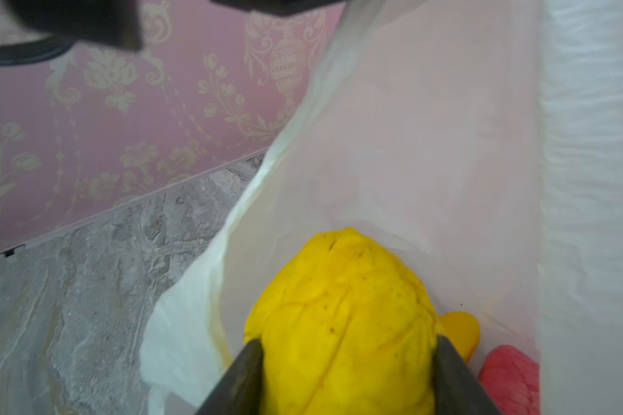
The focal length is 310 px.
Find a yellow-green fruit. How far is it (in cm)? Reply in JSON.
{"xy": [343, 317], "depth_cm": 7.8}
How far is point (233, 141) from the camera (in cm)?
58.4
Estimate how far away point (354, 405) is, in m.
0.069
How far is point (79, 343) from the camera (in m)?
0.299
